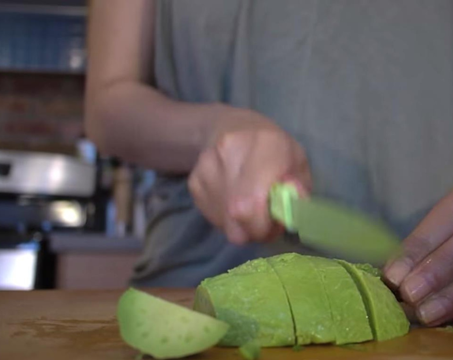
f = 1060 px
The camera is separated from the green avocado flesh at (300, 303) by 59.3 cm.
The camera is separated from the surface at (448, 205) by 66.3 cm.
The camera is separated from the surface at (224, 115) by 71.6 cm.
The camera is separated from the surface at (225, 169) by 66.3 cm.
The camera is separated from the surface at (242, 26) by 81.1 cm.
The distance from the surface at (242, 26) to the green avocado flesh at (300, 303) is 28.9 cm.
